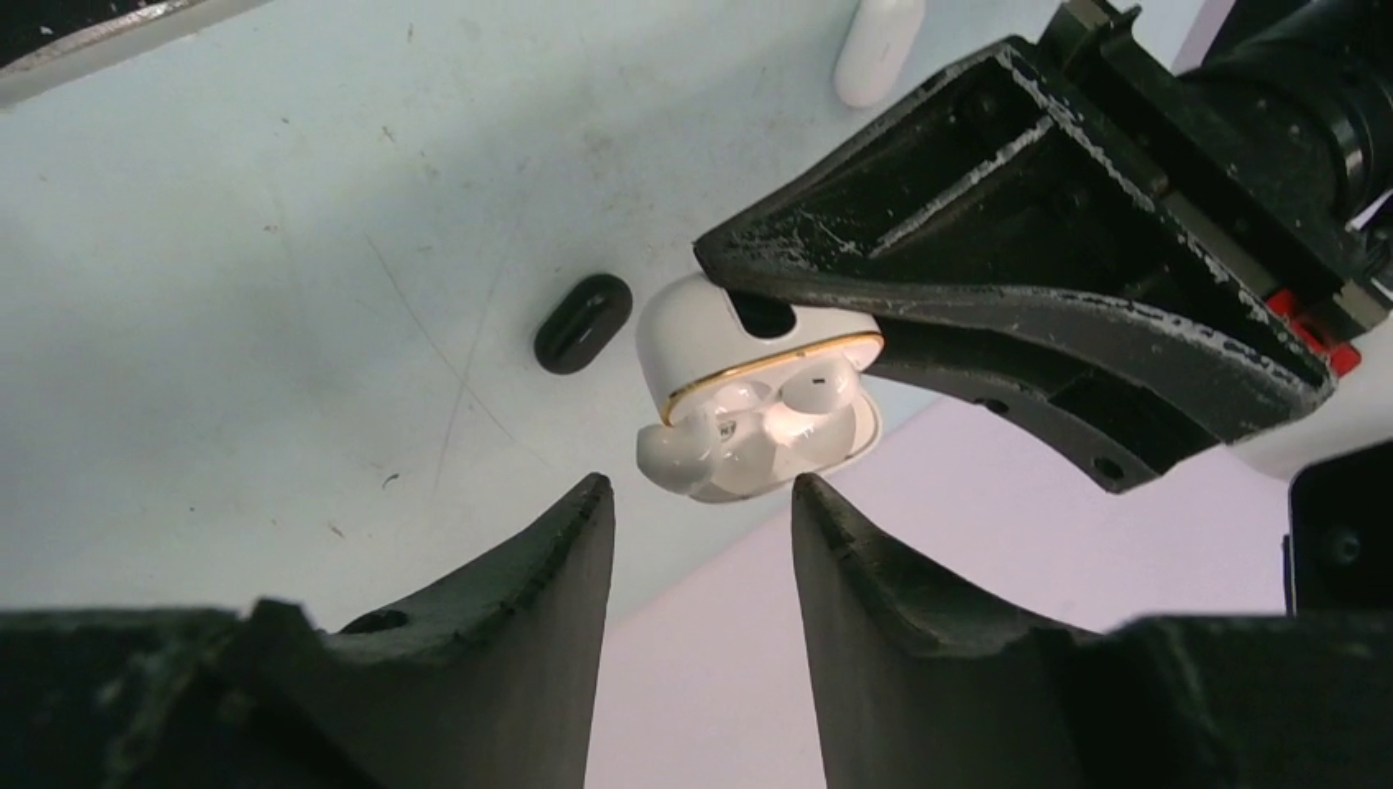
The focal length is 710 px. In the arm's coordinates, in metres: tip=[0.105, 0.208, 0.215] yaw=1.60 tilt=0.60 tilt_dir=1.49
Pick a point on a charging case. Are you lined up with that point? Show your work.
Charging case: at (728, 344)
Spot straight below the gripper: (682, 459)
Gap right in the image ≈ 0.018 m
Gap up in the image ≈ 0.017 m
Image right, in the arm's axes = (cos(yaw), sin(yaw)) = (cos(1.60), sin(1.60)) = (-0.029, 1.000)
Image up, in the arm's axes = (-sin(yaw), cos(yaw)) = (-1.000, -0.029)
Move = gap right × image right + gap up × image up = 0.018 × (-0.029, 1.000) + 0.017 × (-1.000, -0.029) = (-0.018, 0.018) m
Goal = tip + move = (0.105, 0.208) + (-0.018, 0.018) = (0.087, 0.226) m
Length of the move = √((-0.018)² + 0.018²) = 0.025 m
Lined up (within 0.02 m)? 0.025 ≥ 0.02, so no
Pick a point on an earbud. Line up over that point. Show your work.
Earbud: at (820, 390)
Spot straight below the gripper: (682, 459)
Gap right in the image ≈ 0.032 m
Gap up in the image ≈ 0.007 m
Image right, in the arm's axes = (cos(yaw), sin(yaw)) = (cos(1.60), sin(1.60)) = (-0.029, 1.000)
Image up, in the arm's axes = (-sin(yaw), cos(yaw)) = (-1.000, -0.029)
Move = gap right × image right + gap up × image up = 0.032 × (-0.029, 1.000) + 0.007 × (-1.000, -0.029) = (-0.008, 0.032) m
Goal = tip + move = (0.105, 0.208) + (-0.008, 0.032) = (0.097, 0.240) m
Length of the move = √((-0.008)² + 0.032²) = 0.033 m
Lined up before the move (within 0.02 m)? 0.033 ≥ 0.02, so no
